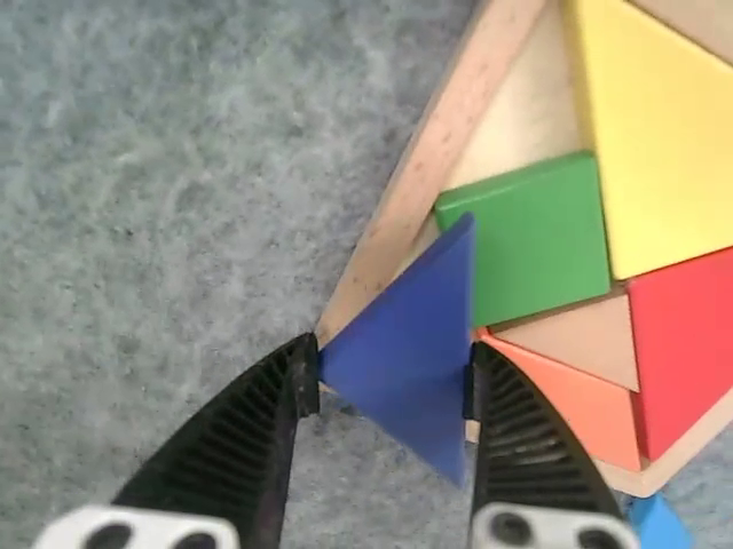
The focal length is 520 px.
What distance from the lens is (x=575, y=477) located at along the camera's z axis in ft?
0.274

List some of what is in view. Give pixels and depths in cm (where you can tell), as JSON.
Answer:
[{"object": "green square", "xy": [538, 235]}, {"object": "blue triangle", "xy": [407, 344], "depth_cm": 11.3}, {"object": "tray", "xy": [426, 172]}]

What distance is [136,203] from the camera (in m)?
0.127

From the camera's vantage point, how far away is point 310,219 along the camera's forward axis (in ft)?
0.437

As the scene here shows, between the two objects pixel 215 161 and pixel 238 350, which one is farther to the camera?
pixel 238 350

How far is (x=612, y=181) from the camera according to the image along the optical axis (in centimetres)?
12.2

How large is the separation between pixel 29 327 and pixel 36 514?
8.0cm

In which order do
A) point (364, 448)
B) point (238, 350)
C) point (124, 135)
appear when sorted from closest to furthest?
point (124, 135) < point (238, 350) < point (364, 448)

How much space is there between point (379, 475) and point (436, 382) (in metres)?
0.081

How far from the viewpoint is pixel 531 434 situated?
9.2 centimetres

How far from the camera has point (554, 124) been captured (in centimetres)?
12.4

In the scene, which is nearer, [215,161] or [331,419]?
[215,161]

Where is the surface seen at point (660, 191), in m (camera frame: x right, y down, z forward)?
(0.071, -0.018, 0.123)

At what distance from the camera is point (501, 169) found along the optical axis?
0.418 feet

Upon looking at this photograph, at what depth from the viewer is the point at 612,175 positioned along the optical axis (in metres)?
0.121

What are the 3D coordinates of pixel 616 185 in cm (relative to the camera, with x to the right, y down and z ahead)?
(6.0, -1.9, 12.2)

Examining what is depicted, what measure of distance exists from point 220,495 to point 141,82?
87 mm

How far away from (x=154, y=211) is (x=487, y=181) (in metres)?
0.082
